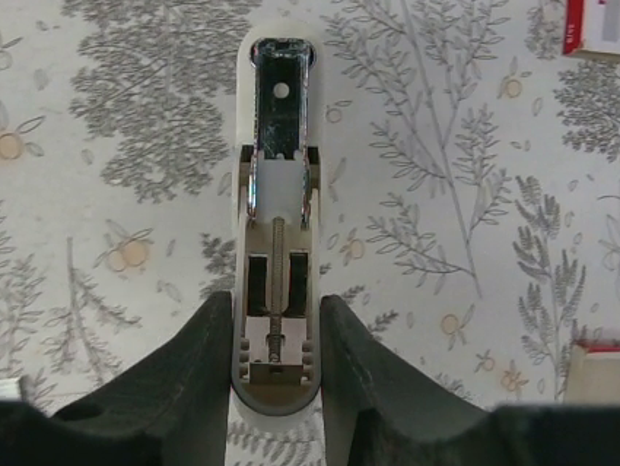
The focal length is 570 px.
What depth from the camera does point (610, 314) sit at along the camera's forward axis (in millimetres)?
277

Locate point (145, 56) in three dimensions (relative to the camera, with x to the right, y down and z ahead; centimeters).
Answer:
(-6.4, -6.8, 21.7)

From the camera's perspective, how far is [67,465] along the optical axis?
0.04 m

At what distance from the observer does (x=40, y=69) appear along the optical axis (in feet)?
0.68

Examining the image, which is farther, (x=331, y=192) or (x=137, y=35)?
(x=331, y=192)

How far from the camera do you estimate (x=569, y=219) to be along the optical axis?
0.879 feet

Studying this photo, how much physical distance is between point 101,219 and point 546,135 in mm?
196

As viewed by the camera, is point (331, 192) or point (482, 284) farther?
point (482, 284)

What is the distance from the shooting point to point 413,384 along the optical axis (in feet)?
0.29

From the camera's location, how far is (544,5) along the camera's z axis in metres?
0.26

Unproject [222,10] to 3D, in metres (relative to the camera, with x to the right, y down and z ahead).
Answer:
(-0.034, -0.087, 0.222)

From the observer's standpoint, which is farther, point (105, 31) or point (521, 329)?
point (521, 329)

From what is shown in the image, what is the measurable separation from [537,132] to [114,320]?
0.654 ft

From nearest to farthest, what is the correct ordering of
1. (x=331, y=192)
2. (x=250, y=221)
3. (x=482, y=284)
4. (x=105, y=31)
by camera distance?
1. (x=250, y=221)
2. (x=105, y=31)
3. (x=331, y=192)
4. (x=482, y=284)

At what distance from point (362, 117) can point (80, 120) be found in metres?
0.11

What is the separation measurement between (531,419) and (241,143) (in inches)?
5.92

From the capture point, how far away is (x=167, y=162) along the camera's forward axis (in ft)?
0.73

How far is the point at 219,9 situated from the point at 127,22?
36mm

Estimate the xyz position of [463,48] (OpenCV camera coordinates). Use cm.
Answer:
(6.5, -7.9, 24.8)

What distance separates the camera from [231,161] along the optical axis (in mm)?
228

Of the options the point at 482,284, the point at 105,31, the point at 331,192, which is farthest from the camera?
the point at 482,284

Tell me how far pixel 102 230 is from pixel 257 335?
0.351 feet

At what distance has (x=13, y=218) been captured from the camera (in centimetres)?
21.0
